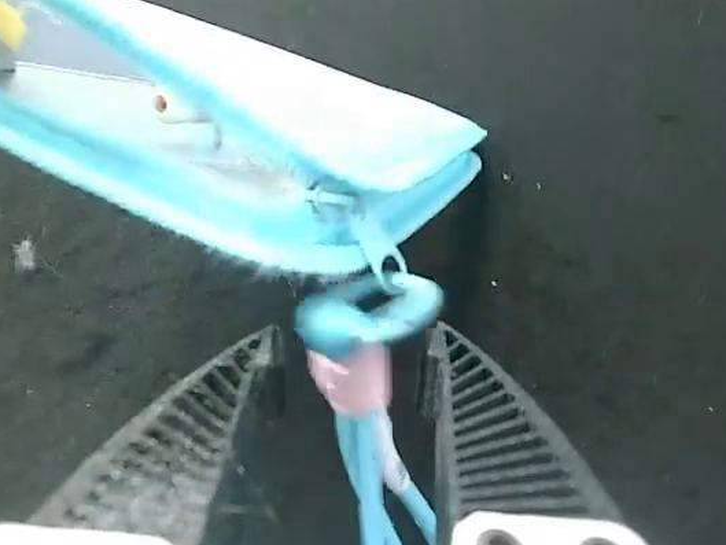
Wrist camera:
The distance from the camera to pixel (526, 118) is 29.6 cm.
Pixel (316, 497) has a depth from the camera of 20.4 cm.
The distance between the camera and pixel (626, 312) comes out to 23.5 cm.
